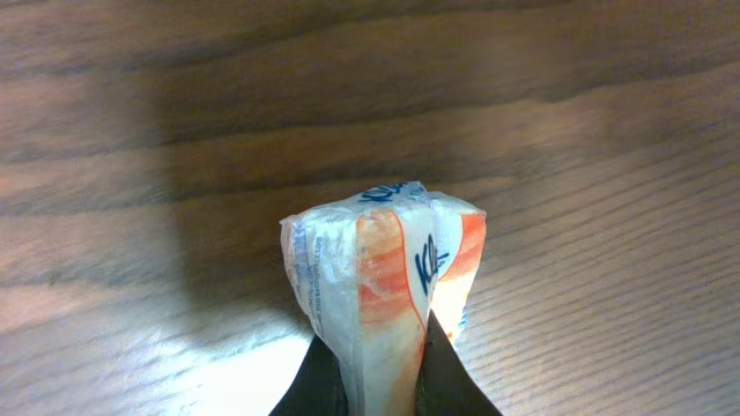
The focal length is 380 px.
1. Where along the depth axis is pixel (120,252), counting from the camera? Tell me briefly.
The camera's distance to pixel (120,252) comes out to 9.6 cm.
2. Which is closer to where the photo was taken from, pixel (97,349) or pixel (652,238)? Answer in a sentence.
Of pixel (652,238) and pixel (97,349), the one nearer the lens is pixel (97,349).
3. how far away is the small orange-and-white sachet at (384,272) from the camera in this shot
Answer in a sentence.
The distance from the camera to the small orange-and-white sachet at (384,272) is 6.6 cm.
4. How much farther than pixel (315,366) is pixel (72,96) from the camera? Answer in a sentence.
Along the optical axis, pixel (72,96) is offset behind pixel (315,366) by 2.2 cm.
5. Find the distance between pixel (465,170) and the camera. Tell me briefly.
Looking through the camera, pixel (465,170) is about 10.9 cm away.
